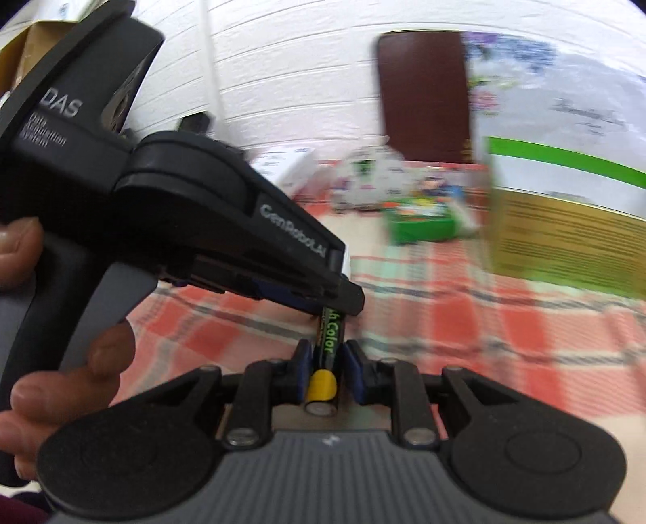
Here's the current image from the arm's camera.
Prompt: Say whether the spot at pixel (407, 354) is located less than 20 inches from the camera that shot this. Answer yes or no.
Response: yes

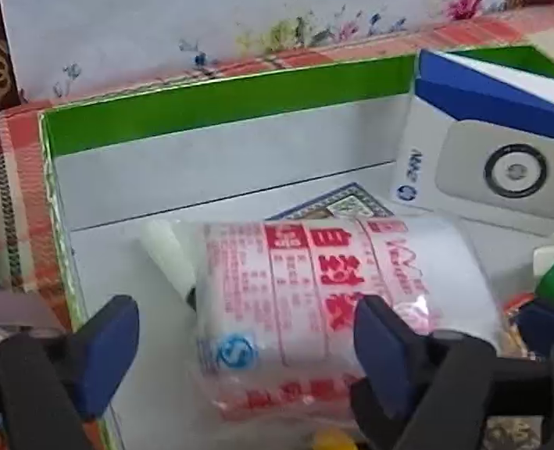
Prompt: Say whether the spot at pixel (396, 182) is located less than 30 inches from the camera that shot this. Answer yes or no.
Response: yes

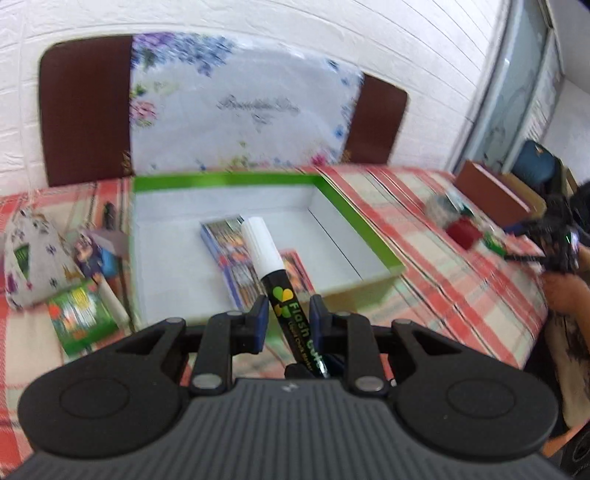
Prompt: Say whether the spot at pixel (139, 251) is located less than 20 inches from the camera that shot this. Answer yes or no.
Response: yes

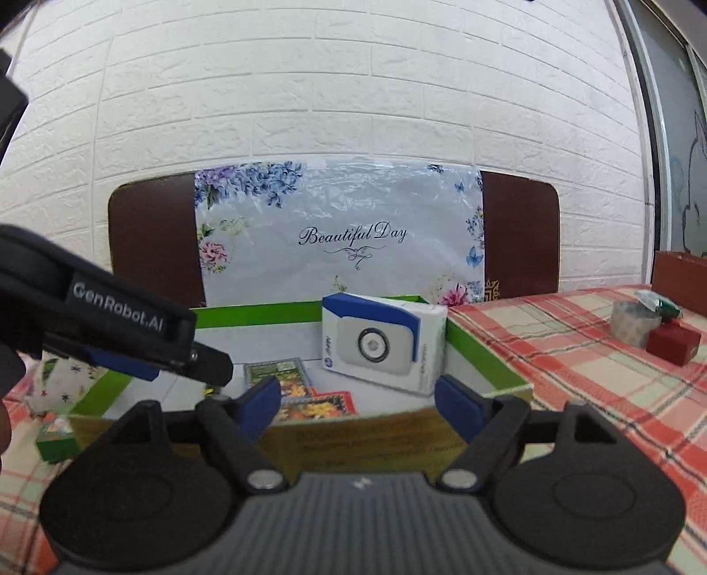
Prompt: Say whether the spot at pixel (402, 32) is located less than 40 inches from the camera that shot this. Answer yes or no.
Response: yes

